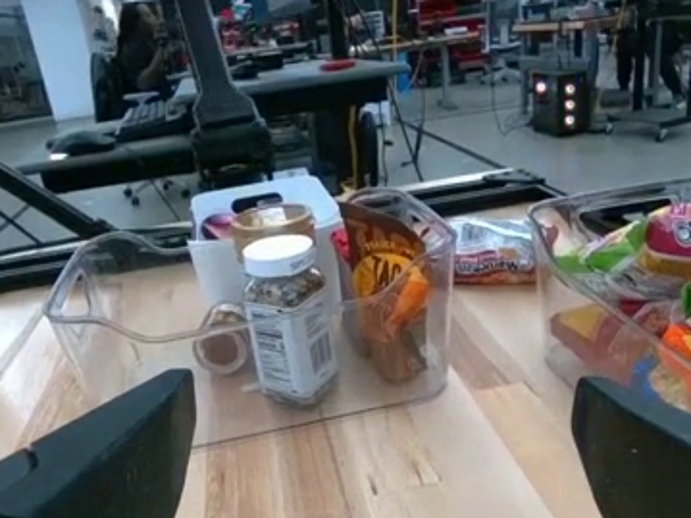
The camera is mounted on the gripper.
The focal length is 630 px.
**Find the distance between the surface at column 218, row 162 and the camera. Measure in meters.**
0.71 m.

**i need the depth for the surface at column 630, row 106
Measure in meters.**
5.05 m.

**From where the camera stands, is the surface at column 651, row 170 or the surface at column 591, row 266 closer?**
The surface at column 591, row 266.

